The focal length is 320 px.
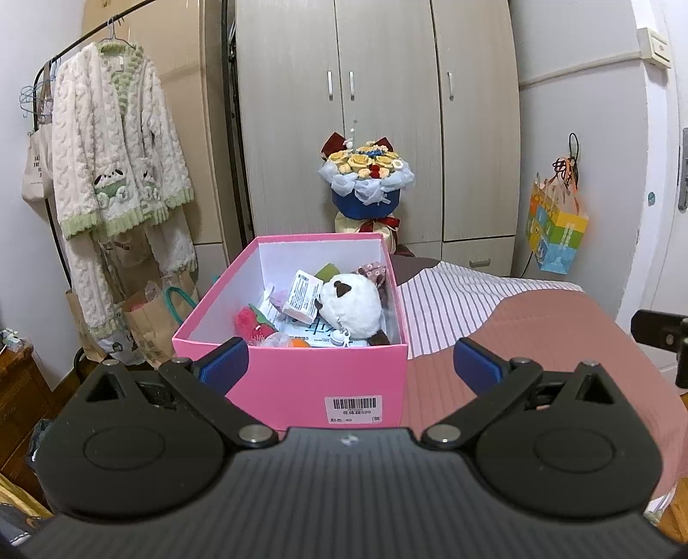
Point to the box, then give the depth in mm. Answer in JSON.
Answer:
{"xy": [296, 378], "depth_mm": 250}

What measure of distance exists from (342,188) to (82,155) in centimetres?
75.3

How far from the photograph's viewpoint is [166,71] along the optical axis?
3.141ft

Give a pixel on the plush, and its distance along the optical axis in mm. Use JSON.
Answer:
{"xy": [350, 305], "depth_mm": 378}

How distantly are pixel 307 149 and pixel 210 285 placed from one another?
0.736m

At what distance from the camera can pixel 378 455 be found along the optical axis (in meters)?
0.052

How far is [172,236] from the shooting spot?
113.2 cm

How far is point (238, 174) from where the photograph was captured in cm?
119.8

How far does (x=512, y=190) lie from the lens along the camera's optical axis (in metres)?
1.144

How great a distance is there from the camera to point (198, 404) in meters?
0.069

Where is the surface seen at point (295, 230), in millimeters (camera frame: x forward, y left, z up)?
(1148, 187, 126)

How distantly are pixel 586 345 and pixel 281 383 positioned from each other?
1.358 feet

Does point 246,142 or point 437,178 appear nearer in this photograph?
point 246,142

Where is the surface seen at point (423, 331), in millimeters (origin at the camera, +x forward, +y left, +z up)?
(435, -106, -92)

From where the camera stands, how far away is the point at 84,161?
62.8 cm

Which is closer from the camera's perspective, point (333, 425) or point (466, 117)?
point (333, 425)

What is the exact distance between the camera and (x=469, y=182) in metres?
1.123

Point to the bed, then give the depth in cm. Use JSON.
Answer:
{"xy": [537, 335], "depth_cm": 39.6}

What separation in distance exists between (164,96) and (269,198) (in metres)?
0.579

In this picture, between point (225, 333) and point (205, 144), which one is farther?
point (205, 144)
